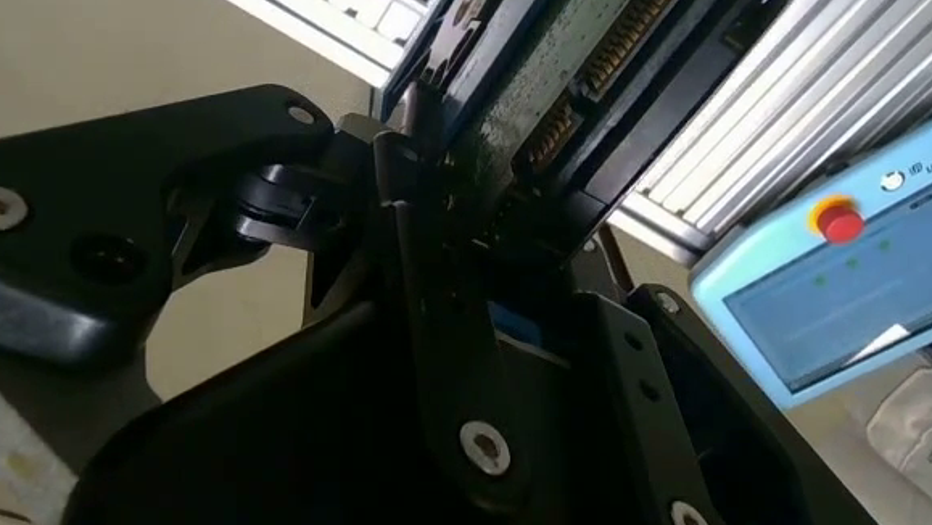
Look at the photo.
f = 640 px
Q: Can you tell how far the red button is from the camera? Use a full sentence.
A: Seen from the camera, the red button lies at a depth of 0.48 meters.
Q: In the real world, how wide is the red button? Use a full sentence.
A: Edge to edge, the red button spans 0.03 meters.
